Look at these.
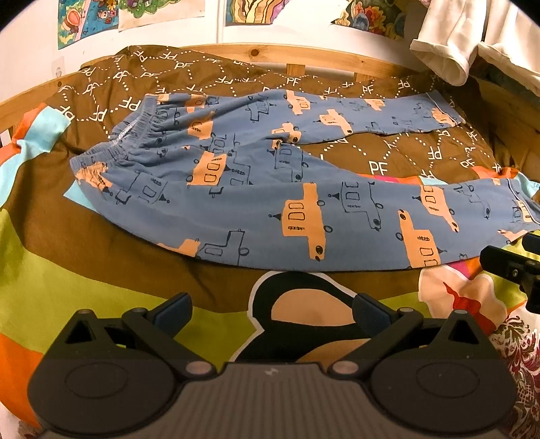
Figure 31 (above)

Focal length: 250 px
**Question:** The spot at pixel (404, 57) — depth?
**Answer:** 0.562 m

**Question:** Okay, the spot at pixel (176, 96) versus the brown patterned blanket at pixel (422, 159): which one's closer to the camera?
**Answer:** The spot at pixel (176, 96)

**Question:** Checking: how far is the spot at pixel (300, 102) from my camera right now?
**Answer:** 0.448 m

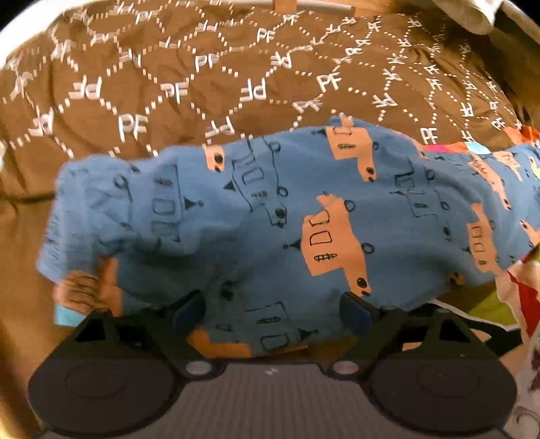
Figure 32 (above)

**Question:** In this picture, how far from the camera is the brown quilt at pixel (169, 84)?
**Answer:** 0.225 m

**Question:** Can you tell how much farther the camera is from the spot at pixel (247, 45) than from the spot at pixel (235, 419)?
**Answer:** 0.257 m

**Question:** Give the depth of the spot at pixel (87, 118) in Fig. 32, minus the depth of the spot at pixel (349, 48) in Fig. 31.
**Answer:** -0.396 m

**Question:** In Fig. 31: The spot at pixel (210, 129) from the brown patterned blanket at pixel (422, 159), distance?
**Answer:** 0.369 m

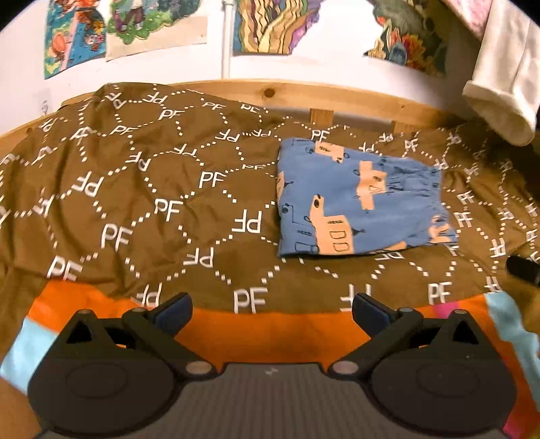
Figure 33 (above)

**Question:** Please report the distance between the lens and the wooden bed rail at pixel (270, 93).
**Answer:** 0.436 m

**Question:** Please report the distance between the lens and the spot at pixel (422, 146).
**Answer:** 0.417 m

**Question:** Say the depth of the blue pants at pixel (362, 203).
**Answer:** 0.273 m

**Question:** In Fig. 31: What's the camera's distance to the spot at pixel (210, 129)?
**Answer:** 0.358 m

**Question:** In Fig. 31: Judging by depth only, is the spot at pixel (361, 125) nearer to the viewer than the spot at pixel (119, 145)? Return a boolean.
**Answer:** False

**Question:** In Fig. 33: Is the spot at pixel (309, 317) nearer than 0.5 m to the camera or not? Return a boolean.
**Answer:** True

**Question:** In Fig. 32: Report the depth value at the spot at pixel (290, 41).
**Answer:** 0.326 m

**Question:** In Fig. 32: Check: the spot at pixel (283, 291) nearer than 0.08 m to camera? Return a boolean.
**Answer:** False

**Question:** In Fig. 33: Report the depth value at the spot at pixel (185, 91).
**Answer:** 0.367 m

